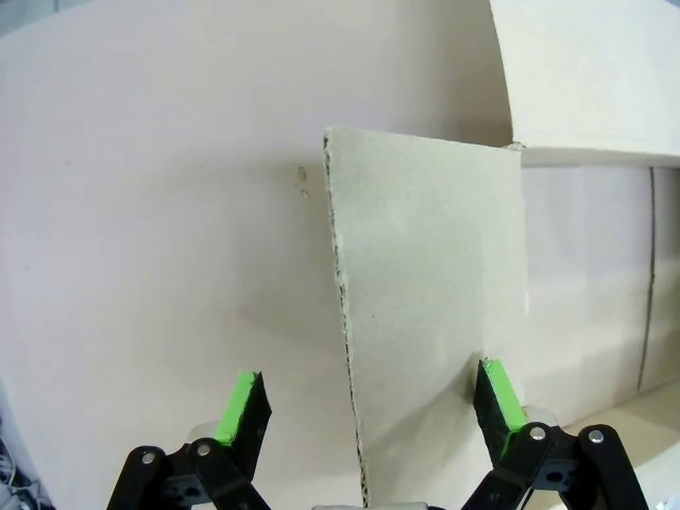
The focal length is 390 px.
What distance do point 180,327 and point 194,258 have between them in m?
0.055

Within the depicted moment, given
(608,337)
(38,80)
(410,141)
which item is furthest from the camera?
(608,337)

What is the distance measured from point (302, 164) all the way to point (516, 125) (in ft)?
0.484

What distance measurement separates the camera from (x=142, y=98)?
248mm

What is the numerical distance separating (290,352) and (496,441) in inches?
7.79

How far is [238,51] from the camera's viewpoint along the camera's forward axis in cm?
24.9

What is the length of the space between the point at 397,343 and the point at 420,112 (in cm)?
20.4

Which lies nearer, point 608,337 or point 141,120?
point 141,120

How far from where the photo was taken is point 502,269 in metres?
0.140

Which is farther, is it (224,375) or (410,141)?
(224,375)

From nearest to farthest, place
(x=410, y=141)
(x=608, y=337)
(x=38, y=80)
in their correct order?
(x=410, y=141) → (x=38, y=80) → (x=608, y=337)

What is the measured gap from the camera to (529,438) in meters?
0.084

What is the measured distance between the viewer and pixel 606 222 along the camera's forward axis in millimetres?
284

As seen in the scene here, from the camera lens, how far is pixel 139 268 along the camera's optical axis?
26.5 cm

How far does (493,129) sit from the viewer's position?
27.2cm

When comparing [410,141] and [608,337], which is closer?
[410,141]

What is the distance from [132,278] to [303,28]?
229 millimetres

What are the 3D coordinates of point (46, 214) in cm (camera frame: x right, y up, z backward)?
(-24.3, 3.9, -25.2)

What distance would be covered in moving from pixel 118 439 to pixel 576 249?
43.6cm

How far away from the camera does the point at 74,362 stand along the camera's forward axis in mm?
270

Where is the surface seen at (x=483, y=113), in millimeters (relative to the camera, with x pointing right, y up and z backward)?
(111, 114, -269)

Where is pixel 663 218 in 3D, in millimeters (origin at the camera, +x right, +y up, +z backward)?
(328, 43, -291)

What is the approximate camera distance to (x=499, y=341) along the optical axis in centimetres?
14.3
